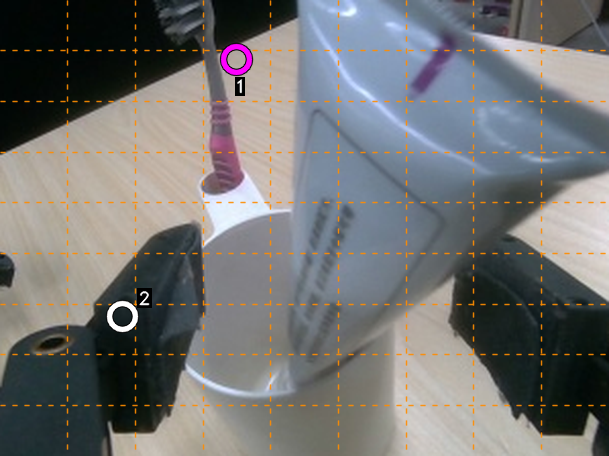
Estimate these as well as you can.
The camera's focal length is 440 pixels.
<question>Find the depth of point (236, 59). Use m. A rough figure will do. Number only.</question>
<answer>0.55</answer>
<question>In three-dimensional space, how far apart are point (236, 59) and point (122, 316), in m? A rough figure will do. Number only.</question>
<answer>0.54</answer>
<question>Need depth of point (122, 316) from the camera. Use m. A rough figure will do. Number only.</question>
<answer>0.07</answer>
